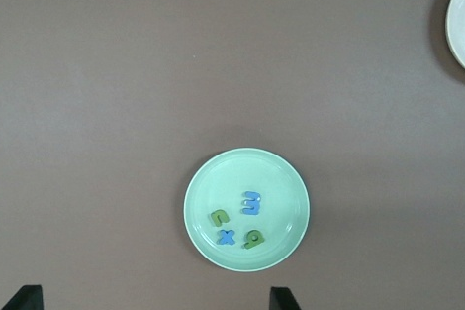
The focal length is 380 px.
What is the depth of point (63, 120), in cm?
63.0
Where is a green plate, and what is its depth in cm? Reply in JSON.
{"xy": [246, 203], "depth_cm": 63.0}
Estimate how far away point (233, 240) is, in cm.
63.2
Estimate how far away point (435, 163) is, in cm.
62.8
